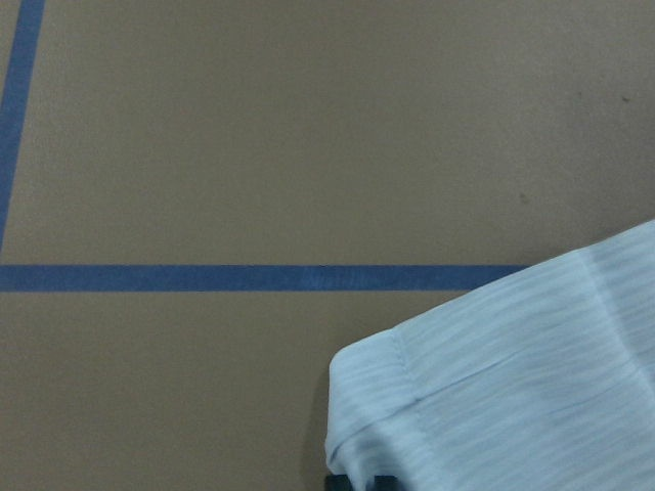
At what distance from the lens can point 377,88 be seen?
204mm

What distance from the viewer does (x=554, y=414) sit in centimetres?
16.8

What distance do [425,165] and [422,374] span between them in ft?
0.27

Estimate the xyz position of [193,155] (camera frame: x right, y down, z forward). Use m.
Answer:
(-0.054, -0.037, 0.190)

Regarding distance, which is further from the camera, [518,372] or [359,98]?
[359,98]

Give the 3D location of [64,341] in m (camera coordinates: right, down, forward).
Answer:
(-0.093, 0.033, 0.168)

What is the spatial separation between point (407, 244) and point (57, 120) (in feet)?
0.49

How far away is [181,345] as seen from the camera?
170 mm

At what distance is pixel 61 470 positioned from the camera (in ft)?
0.52

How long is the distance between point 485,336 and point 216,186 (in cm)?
11.7

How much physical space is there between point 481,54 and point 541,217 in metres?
0.08

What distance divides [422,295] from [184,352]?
0.294ft

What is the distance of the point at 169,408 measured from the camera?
165mm

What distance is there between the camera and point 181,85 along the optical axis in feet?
0.65

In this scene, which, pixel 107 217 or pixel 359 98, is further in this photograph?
pixel 359 98

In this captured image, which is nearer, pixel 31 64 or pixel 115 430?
pixel 115 430

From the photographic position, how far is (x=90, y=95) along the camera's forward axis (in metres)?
0.20

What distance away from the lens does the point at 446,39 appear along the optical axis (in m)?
0.21

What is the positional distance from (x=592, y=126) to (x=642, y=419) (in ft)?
0.39

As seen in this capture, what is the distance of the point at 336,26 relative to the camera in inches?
8.30

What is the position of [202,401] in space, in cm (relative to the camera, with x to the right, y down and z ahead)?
(-4.4, 5.3, 16.6)
